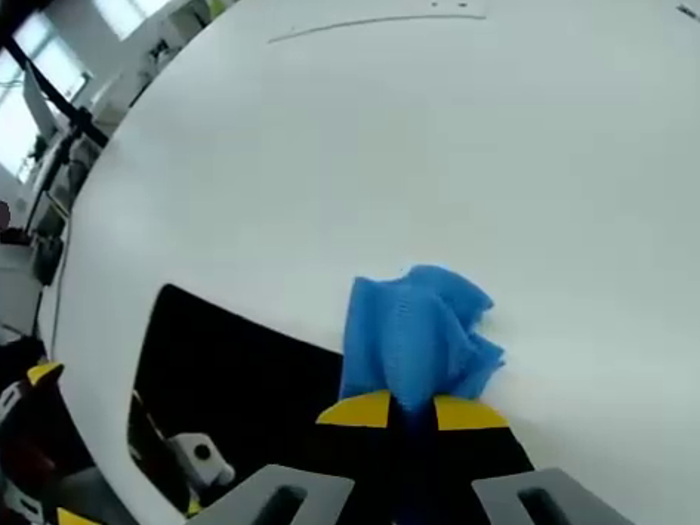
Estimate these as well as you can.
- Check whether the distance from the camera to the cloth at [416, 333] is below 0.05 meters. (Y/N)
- N.
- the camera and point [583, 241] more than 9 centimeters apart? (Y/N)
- Y.
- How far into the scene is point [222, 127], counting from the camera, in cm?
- Approximately 28.7 centimeters.
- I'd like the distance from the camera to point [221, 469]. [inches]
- I'd say 5.8 inches.
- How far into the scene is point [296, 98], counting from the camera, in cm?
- About 25.8 centimeters from the camera.
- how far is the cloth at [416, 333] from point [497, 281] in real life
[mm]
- Around 61 millimeters.
